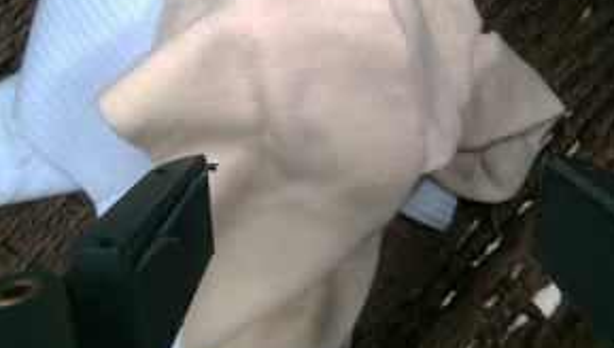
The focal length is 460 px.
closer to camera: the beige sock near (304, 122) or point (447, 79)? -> the beige sock near (304, 122)
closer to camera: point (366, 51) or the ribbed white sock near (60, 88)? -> point (366, 51)
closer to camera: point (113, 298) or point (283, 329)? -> point (113, 298)
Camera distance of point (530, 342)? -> 130 mm
